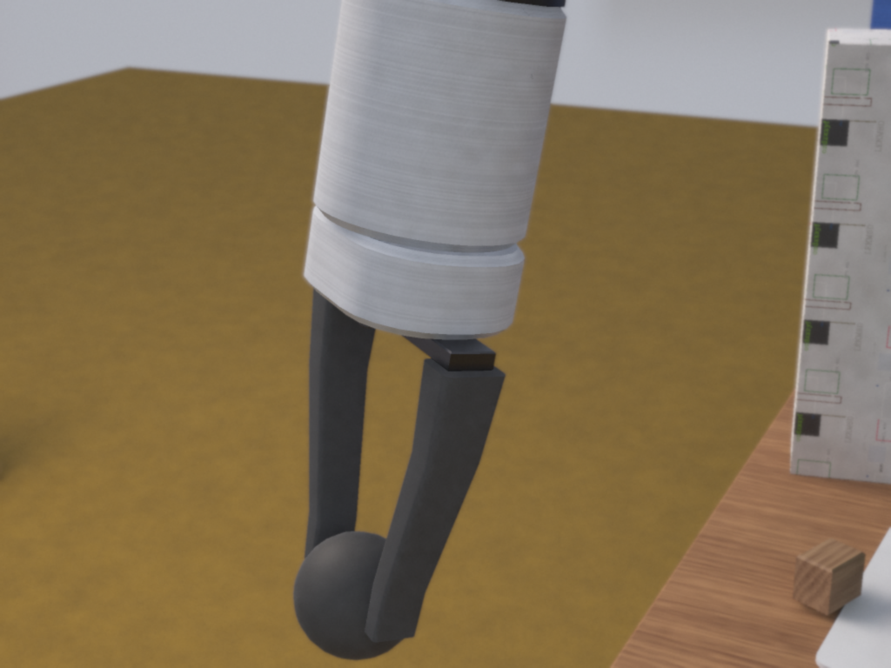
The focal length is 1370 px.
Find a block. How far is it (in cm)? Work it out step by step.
Pixel: (828, 576)
Opposite edges: (824, 613), (832, 539)
Size in the image = sqrt((832 - 824)^2 + (613 - 539)^2) = 74 px
Physical size: about 4.2 cm
Distance from the camera = focal length * physical size / size in the image = 1370 * 4.2 / 74 = 77.8 cm
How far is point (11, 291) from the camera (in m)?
3.48
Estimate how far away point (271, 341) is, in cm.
313.4
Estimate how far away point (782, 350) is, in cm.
304.7
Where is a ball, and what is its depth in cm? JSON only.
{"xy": [340, 595], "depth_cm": 44.1}
